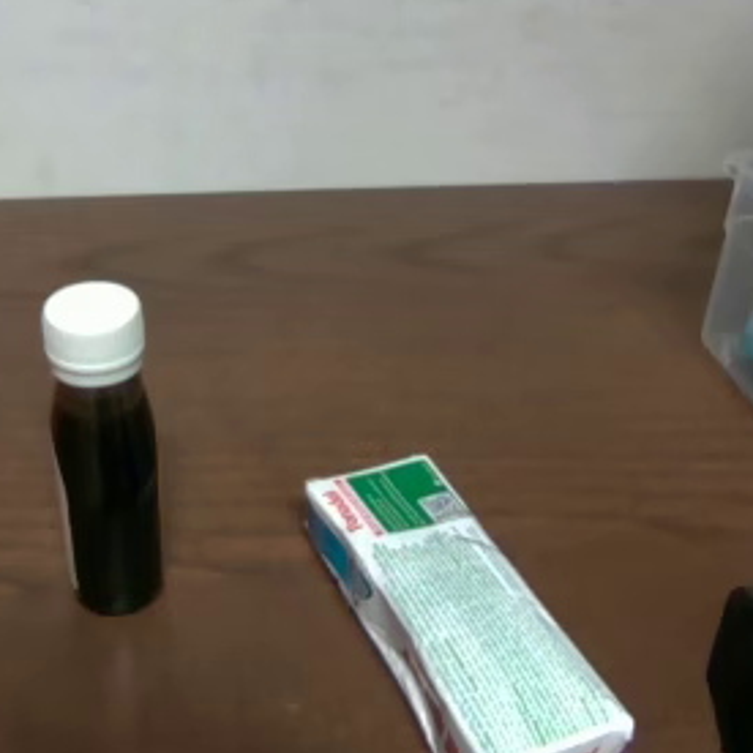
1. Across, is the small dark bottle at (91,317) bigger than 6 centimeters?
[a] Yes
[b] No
[b] No
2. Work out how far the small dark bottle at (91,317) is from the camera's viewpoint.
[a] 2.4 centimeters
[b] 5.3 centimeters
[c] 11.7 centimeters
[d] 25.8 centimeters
[d] 25.8 centimeters
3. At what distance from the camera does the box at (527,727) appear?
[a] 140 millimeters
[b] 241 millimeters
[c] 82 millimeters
[b] 241 millimeters
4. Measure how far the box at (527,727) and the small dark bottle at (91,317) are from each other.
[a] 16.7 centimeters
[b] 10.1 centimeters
[a] 16.7 centimeters
